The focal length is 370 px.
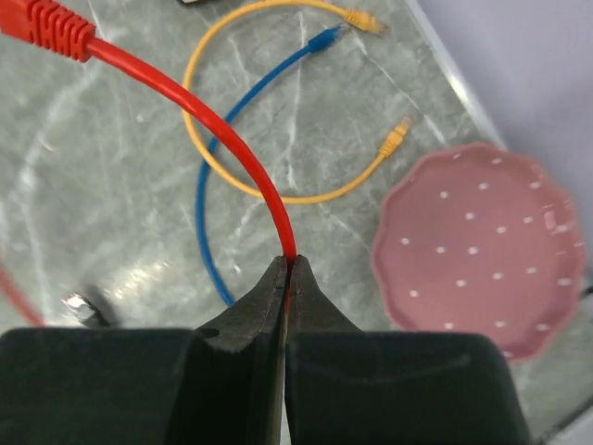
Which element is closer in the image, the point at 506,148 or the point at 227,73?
the point at 227,73

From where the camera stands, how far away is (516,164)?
0.326 m

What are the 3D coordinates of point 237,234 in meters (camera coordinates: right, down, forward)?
(-0.056, 0.012, 0.312)

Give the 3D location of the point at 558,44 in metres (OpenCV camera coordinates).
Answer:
(0.200, -0.138, 0.283)

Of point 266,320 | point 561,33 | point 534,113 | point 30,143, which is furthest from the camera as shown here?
point 534,113

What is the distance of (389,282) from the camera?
1.038ft

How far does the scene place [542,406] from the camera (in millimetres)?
337

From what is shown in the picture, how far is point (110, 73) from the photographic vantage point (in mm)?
308

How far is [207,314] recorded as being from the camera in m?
0.305

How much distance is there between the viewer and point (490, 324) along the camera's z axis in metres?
0.324

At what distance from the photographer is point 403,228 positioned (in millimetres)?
318

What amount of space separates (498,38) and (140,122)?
1.066 ft

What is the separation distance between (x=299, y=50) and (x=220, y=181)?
0.133 m

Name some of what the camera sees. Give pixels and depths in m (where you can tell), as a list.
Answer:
- red cable (240, 149)
- pink plate (482, 251): 0.326 m

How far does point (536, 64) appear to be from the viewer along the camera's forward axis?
0.306 meters

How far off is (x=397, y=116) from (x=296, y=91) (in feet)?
0.317

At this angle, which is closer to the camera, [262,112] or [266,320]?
[266,320]

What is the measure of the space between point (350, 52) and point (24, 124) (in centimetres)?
28.6
